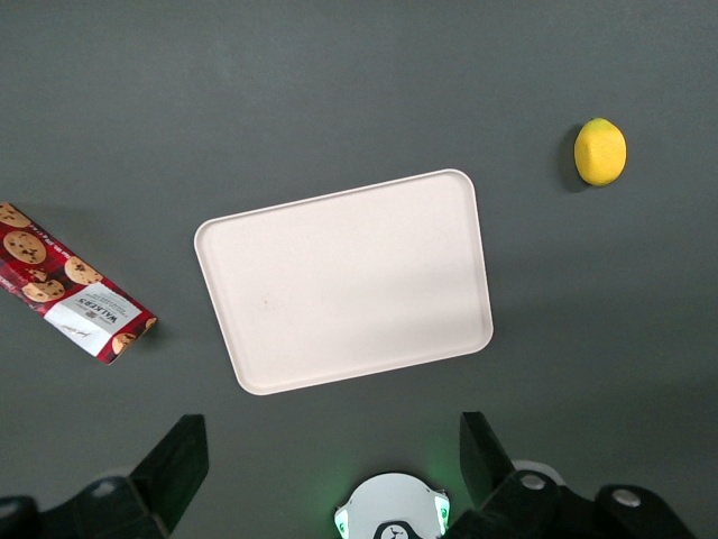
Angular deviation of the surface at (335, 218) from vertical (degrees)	90 deg
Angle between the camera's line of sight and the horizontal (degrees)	77 deg
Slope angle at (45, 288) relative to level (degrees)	76 deg
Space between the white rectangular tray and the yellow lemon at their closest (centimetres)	12.7cm
